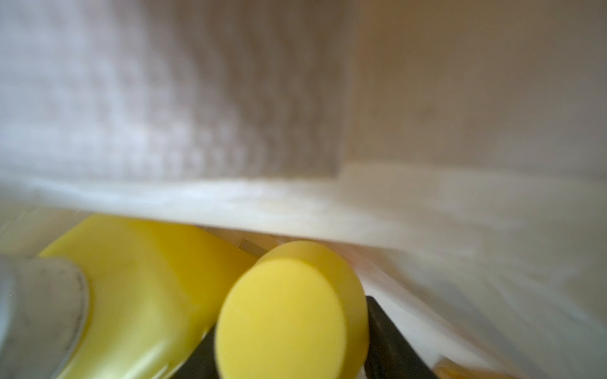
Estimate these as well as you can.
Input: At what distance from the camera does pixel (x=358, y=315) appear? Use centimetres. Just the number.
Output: 6.5
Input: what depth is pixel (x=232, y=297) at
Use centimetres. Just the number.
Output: 5.9
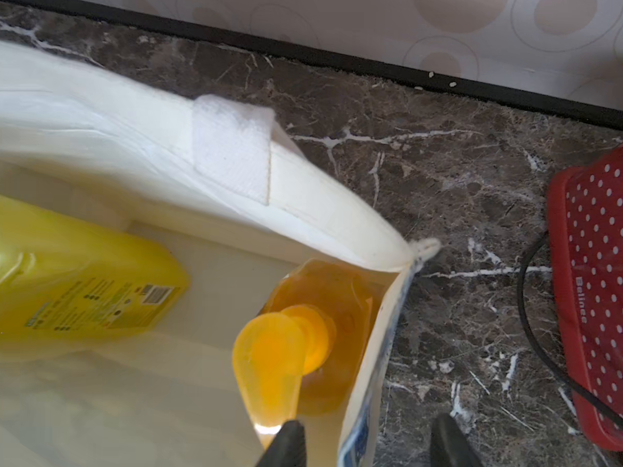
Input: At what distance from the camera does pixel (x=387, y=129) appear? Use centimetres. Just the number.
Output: 43.9
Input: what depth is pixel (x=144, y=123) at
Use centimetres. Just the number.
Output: 17.0
